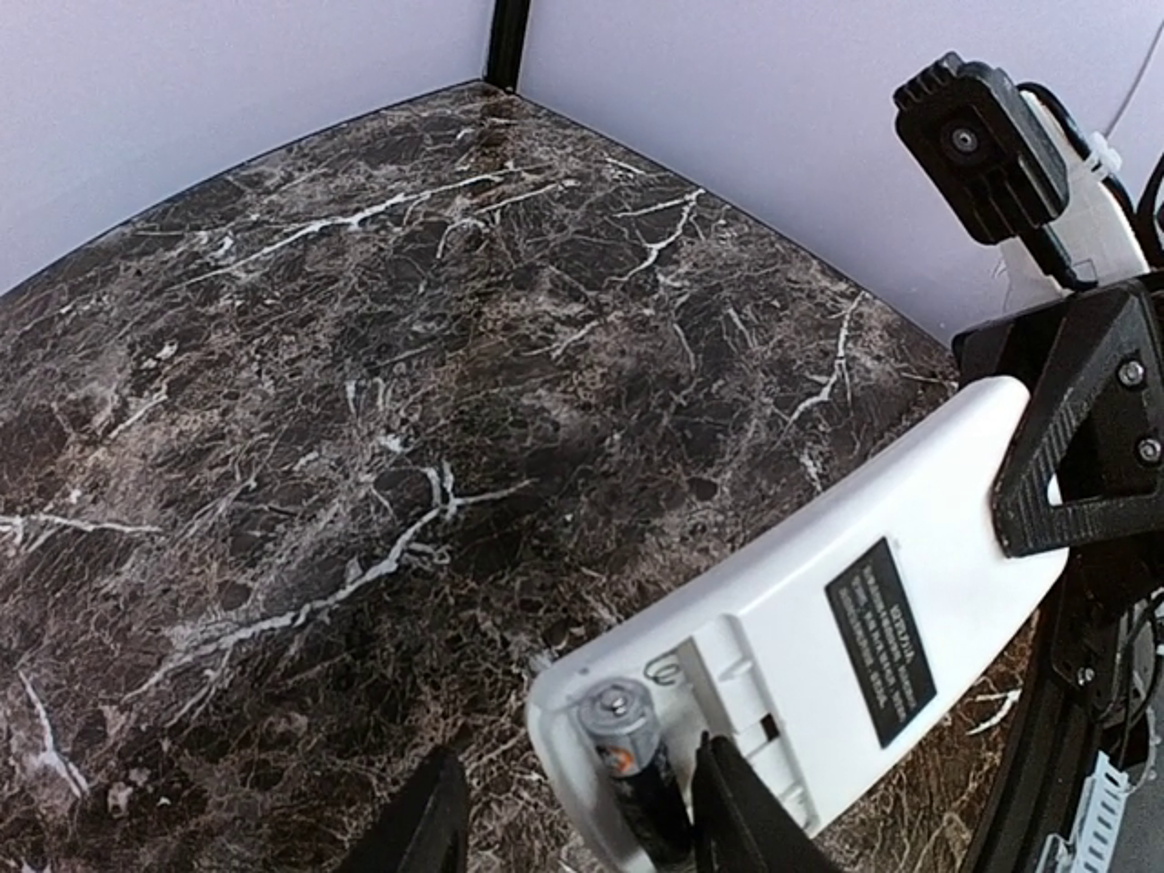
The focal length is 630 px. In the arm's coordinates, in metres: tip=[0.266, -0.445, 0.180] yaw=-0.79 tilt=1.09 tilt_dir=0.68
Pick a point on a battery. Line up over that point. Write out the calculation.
Battery: pixel (615, 713)
Going straight down, the gripper lands at: (581, 770)
Offset right in the image ≈ 0.001 m
Offset up in the image ≈ 0.005 m
Image right, in the arm's axes = (cos(yaw), sin(yaw)) = (cos(-0.79), sin(-0.79)) = (0.704, -0.710)
Image up, in the arm's axes = (-sin(yaw), cos(yaw)) = (0.710, 0.704)
Move = offset right × image right + offset up × image up = 0.001 × (0.704, -0.710) + 0.005 × (0.710, 0.704) = (0.004, 0.003) m
Target = tip + move = (0.266, -0.445) + (0.004, 0.003) = (0.270, -0.442) m
Distance to move = √(0.004² + 0.003²) = 0.005 m
Already lined up (within 0.02 m)? 0.005 < 0.02, so yes
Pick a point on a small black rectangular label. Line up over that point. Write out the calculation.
Small black rectangular label: pixel (866, 595)
Going straight down, the gripper lands at: (581, 770)
Offset right in the image ≈ 0.046 m
Offset up in the image ≈ 0.024 m
Image right, in the arm's axes = (cos(yaw), sin(yaw)) = (cos(-0.79), sin(-0.79)) = (0.704, -0.710)
Image up, in the arm's axes = (-sin(yaw), cos(yaw)) = (0.710, 0.704)
Move = offset right × image right + offset up × image up = 0.046 × (0.704, -0.710) + 0.024 × (0.710, 0.704) = (0.049, -0.016) m
Target = tip + move = (0.266, -0.445) + (0.049, -0.016) = (0.315, -0.461) m
Distance to move = √(0.049² + (-0.016)²) = 0.052 m
Already lined up (within 0.02 m)? 0.052 ≥ 0.02, so no
